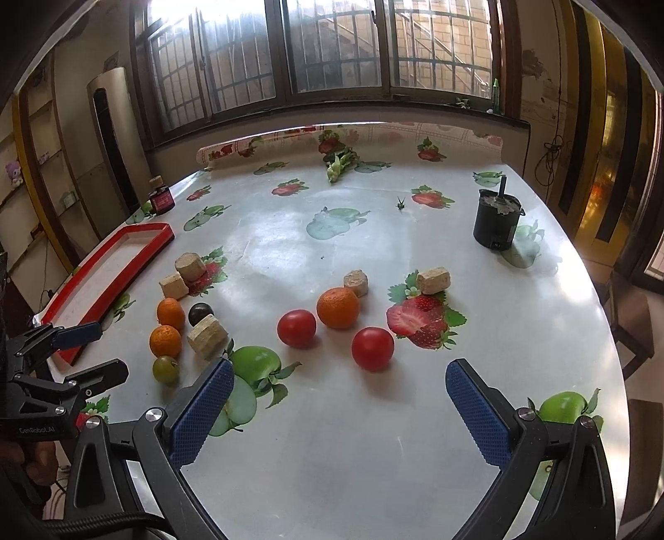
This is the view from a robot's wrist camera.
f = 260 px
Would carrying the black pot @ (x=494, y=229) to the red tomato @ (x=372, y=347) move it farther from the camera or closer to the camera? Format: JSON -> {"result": "closer"}
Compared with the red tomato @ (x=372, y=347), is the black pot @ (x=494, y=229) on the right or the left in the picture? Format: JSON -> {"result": "right"}
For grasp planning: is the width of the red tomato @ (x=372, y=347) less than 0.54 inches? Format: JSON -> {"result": false}
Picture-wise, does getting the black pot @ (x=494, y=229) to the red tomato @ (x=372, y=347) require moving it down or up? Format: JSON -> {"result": "down"}
